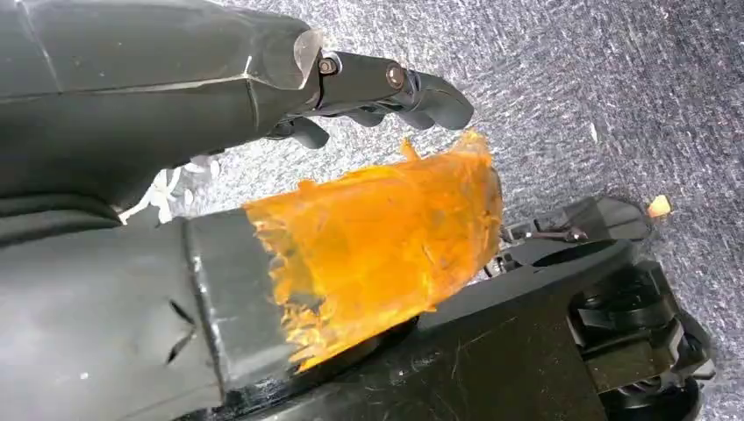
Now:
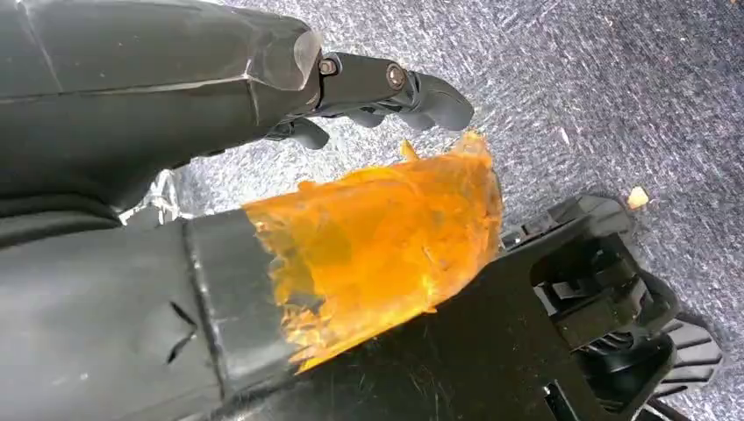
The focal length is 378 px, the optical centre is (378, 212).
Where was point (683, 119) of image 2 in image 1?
[725, 131]
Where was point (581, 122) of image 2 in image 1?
[613, 120]
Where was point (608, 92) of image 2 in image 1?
[649, 91]
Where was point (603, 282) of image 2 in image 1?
[639, 322]
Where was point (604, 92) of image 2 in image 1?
[645, 91]
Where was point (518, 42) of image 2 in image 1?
[559, 24]
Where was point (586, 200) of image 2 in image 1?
[605, 202]
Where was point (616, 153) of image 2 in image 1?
[645, 158]
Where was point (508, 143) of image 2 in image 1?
[532, 132]
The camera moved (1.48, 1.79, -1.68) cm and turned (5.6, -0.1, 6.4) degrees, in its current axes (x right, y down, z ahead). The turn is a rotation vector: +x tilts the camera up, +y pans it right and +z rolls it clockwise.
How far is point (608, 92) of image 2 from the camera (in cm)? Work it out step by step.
Same point in image 1: (649, 91)
Lens distortion: small
Without the rotation = (649, 91) rotated by (-5.6, 0.1, -6.4) degrees = (629, 102)
Parallax in x = 629 - 608 = 21 px
Pixels from centre = 629 - 378 = 251 px
Depth = (focal length * move right - pixels from centre * move ahead) / parallax = (378 * 1.48 - 251 * (-1.68)) / 21 = (559.44 - (-421.68)) / 21 = 981.12 / 21 = 46.7 cm
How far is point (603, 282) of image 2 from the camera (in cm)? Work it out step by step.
Same point in image 1: (639, 322)
Lens distortion: small
Without the rotation = (639, 322) rotated by (-5.6, 0.1, -6.4) degrees = (661, 332)
Parallax in x = 661 - 603 = 58 px
Pixels from centre = 661 - 378 = 283 px
Depth = (focal length * move right - pixels from centre * move ahead) / parallax = (378 * 1.48 - 283 * (-1.68)) / 58 = (559.44 - (-475.44)) / 58 = 1034.88 / 58 = 17.8 cm
